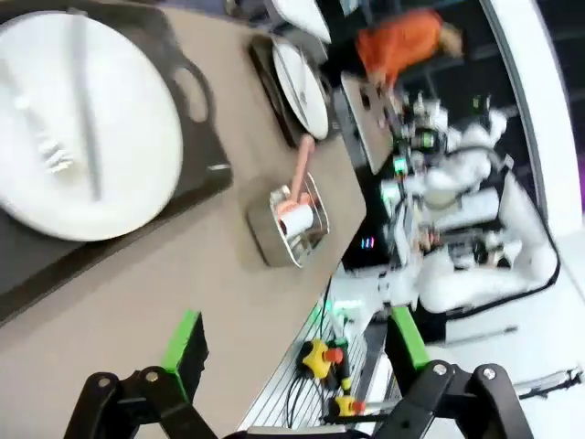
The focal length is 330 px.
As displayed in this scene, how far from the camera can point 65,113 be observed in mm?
257

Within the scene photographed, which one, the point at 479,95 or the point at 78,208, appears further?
the point at 479,95

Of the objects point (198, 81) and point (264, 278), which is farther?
point (264, 278)

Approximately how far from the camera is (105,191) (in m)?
0.289

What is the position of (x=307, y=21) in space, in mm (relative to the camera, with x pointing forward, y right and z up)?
(1155, 64, 809)

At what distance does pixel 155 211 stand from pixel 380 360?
1.175 m

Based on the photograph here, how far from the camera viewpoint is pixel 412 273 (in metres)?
0.958

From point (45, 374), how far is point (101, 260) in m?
0.117

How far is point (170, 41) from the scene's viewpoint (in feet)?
1.304

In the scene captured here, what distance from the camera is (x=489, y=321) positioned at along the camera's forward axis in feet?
9.846

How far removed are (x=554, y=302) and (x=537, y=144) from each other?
1886 millimetres

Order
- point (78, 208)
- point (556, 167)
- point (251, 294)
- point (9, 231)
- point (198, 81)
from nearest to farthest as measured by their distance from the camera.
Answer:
point (9, 231)
point (78, 208)
point (198, 81)
point (251, 294)
point (556, 167)

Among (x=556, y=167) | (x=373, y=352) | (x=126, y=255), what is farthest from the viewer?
(x=556, y=167)

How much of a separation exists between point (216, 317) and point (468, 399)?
0.355 meters

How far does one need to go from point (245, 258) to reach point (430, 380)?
1.345ft

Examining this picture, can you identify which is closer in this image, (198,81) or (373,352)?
(198,81)

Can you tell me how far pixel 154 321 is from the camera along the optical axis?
32.1 centimetres

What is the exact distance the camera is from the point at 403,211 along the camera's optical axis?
222.1 cm

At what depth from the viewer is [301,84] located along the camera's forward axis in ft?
2.802

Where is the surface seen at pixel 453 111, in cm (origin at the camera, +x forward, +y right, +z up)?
(371.1, 206.2, 143.8)

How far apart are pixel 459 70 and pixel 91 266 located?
440.4cm

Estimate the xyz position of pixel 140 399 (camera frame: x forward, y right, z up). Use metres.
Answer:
(0.088, -0.048, -0.056)

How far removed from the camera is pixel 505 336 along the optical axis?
8.982ft
